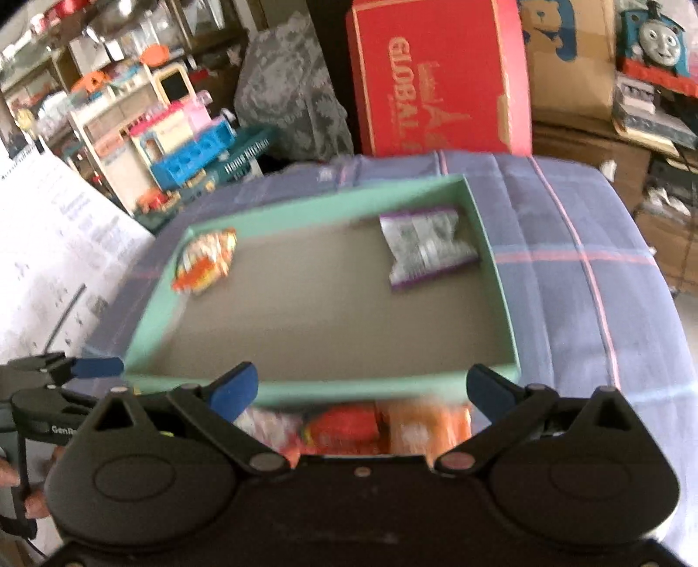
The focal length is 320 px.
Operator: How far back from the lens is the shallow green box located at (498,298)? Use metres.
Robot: About 0.244 m from the camera.
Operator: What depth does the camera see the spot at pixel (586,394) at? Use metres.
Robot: 0.209 m.
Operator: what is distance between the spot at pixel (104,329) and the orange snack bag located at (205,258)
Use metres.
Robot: I get 0.278 m.
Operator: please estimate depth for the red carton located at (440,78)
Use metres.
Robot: It's about 0.492 m away.
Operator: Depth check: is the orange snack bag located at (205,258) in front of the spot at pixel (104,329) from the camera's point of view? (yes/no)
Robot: Yes.
